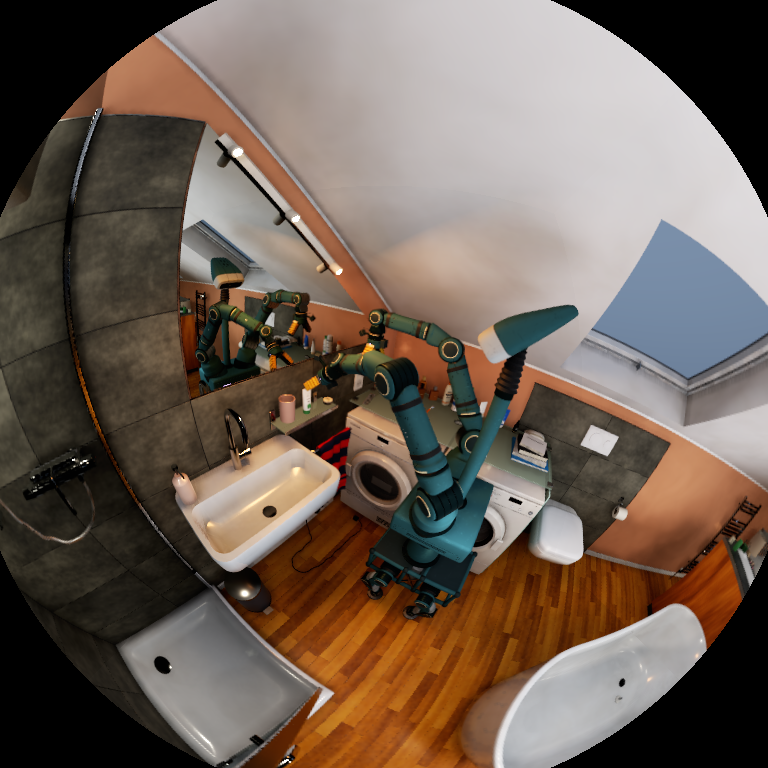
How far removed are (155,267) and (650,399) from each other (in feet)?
7.580

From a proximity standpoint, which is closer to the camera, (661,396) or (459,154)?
(459,154)

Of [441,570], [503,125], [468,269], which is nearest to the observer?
[503,125]

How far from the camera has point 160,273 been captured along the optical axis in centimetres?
44.8

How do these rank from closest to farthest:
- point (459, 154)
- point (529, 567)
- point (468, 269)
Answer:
point (459, 154), point (468, 269), point (529, 567)

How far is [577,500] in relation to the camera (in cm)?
136.5

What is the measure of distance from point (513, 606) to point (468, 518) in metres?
1.201

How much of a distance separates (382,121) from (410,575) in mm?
1749

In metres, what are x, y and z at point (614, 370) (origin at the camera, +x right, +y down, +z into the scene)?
(1.363, -0.080, 1.051)

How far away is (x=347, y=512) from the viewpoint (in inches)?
68.72

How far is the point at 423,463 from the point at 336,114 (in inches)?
37.59

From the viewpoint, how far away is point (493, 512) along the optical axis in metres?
1.112

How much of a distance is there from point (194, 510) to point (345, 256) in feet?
4.044

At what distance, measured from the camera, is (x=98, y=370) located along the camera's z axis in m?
0.358

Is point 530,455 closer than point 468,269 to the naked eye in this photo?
No

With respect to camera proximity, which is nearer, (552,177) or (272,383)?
(552,177)

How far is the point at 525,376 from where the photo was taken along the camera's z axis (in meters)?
1.416

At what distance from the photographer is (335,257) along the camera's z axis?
3.372 feet

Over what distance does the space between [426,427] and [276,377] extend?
0.680 m

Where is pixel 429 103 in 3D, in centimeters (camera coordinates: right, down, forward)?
(9.7, -60.0, 29.0)

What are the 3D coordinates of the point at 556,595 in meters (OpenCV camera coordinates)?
(1.277, 1.566, 1.076)

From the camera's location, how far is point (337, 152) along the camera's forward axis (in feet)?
1.691

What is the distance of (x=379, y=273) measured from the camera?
47.45 inches
